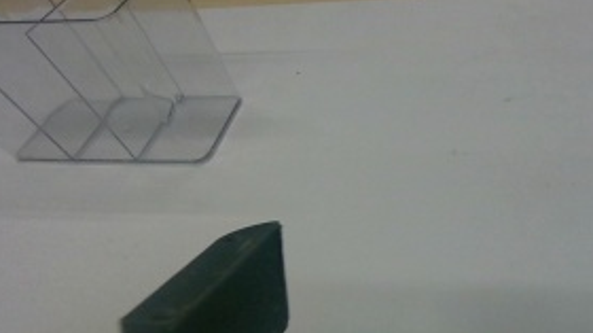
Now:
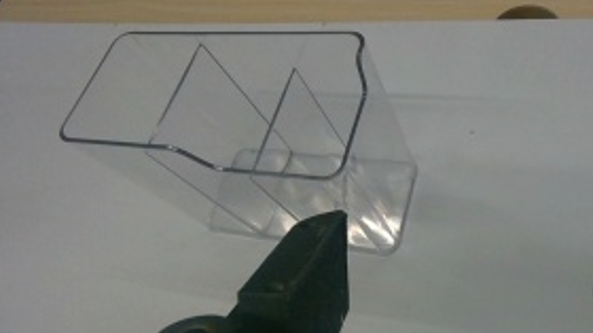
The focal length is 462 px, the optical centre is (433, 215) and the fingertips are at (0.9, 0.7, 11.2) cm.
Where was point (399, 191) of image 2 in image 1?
[218, 117]
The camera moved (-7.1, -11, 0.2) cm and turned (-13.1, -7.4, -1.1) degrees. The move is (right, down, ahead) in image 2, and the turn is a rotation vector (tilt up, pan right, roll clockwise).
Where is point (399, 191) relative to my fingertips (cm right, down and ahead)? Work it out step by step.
Same point in image 1: (218, 117)
Lens distortion: small
Corrected for the turn = (218, 117) rotated by (13.1, 7.4, 1.1) degrees = (276, 3)
Disparity in y = 3 - 191 = -188 px
Pixels from centre = 3 - 215 = -212 px
Depth = (focal length * move down - pixels from centre * move ahead) / disparity = (462 * (-11) - (-212) * 0.2) / (-188) = (-5082 - (-42.4)) / (-188) = -5039.6 / (-188) = 26.8 cm
Right of the camera = (x - centre x) * depth / focal length = (399 - 433) * 26.8 / 462 = -2.0 cm
Down from the camera = (y - centre y) * depth / focal length = (191 - 215) * 26.8 / 462 = -1.4 cm
From the fingertips = (right, down, depth) - fingertips = (-2.0, -1.4, 26.8) - (0.9, 0.7, 11.2) = (-2.9, -2.1, 15.6) cm
Would closing now pinch that exact spot? no
